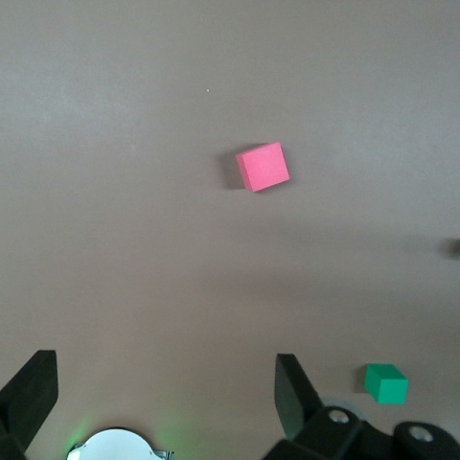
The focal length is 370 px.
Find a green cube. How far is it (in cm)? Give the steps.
Location: (385, 383)
Edge pixels: (386, 364), (386, 403)
Size in the image = 403 - 364 = 39 px
Physical size ≈ 6.8 cm
Depth = focal length × physical size / size in the image = 370 × 6.8 / 39 = 64.5 cm
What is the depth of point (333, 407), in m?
0.11
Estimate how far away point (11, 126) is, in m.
0.59
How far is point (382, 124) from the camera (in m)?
0.61
